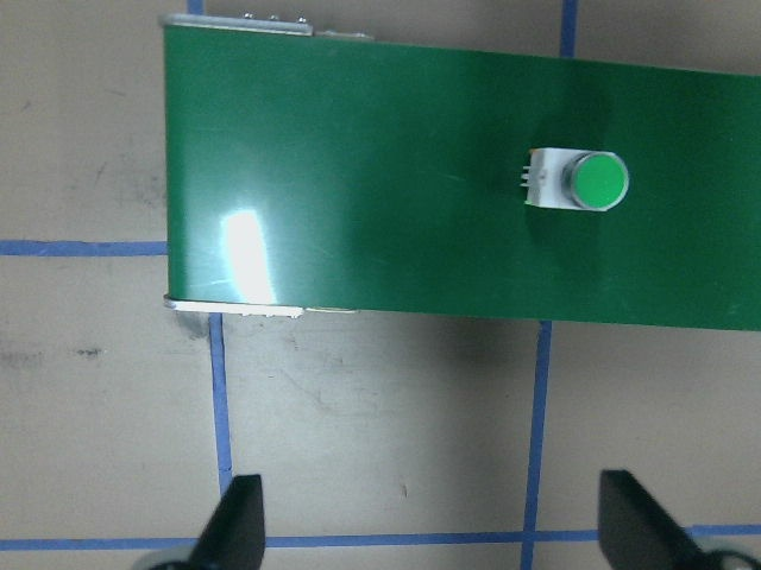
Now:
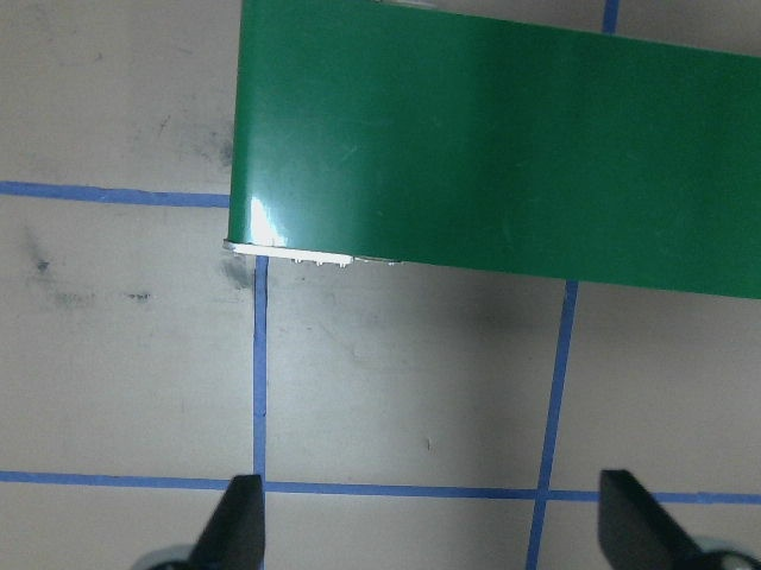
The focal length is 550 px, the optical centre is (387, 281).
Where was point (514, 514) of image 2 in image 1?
[500, 558]
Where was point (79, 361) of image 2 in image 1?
[30, 422]
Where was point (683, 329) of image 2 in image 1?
[668, 357]
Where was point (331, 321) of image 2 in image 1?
[293, 367]
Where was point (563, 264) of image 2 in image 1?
[529, 305]
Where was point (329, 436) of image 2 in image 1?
[300, 487]
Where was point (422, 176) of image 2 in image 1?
[372, 219]
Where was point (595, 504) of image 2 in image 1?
[585, 543]
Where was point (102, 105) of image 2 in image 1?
[35, 154]
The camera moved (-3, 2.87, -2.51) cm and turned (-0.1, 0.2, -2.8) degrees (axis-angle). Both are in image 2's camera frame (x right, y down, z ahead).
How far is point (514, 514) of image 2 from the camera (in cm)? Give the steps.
In image 1: (500, 558)
Lens distortion: small
With the camera's turn undone = (500, 558) rotated by (0.1, -0.2, 2.8) degrees = (484, 562)
Parallax in y = 562 - 514 = 48 px
Pixels from centre = 562 - 281 = 281 px
Depth = (focal length * move down - pixels from centre * move ahead) / parallax = (550 * 2.87 - 281 * (-2.51)) / 48 = (1578.5 - (-705.31)) / 48 = 2283.81 / 48 = 47.6 cm
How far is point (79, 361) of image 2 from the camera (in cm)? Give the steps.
In image 1: (30, 422)
Lens distortion: small
With the camera's turn undone = (30, 422) rotated by (0.1, -0.2, 2.8) degrees = (21, 404)
Parallax in x = 21 - 79 = -58 px
Pixels from centre = 21 - 387 = -366 px
Depth = (focal length * move right - pixels from centre * move ahead) / parallax = (550 * (-3) - (-366) * (-2.51)) / (-58) = (-1650 - 918.66) / (-58) = -2568.66 / (-58) = 44.3 cm
